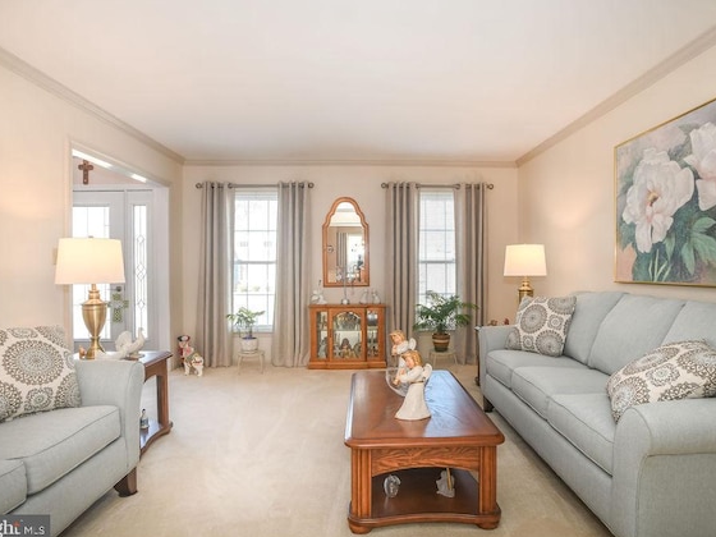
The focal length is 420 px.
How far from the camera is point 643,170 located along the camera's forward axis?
288cm

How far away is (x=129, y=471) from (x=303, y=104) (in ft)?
8.93

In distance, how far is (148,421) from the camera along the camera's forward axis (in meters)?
3.08

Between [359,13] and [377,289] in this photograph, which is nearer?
[359,13]

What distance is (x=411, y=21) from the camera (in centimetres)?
220

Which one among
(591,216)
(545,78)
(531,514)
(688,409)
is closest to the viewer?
(688,409)

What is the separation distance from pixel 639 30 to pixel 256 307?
14.5 ft

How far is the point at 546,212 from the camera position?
4.40 m

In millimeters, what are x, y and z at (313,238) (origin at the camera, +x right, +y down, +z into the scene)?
(-535, -366, 5127)

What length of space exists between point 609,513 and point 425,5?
2.42 m

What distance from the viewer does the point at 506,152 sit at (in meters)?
4.76

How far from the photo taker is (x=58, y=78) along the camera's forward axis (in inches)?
114

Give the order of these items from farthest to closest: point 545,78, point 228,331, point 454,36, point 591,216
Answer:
point 228,331 → point 591,216 → point 545,78 → point 454,36

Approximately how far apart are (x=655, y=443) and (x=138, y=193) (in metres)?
5.36

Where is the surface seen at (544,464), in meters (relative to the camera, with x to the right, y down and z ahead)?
(1.11, 1.17, 2.45)

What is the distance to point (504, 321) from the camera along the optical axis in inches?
196

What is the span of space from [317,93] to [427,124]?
1149 millimetres

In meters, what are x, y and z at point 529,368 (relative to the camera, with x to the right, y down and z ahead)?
(1.14, 0.66, 2.73)

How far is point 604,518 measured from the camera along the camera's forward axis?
1688 millimetres

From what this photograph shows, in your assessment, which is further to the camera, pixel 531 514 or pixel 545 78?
pixel 545 78

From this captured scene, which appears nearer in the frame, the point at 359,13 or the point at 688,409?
the point at 688,409

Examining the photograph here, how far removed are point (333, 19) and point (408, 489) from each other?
2431 millimetres

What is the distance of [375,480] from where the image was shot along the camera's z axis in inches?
85.7
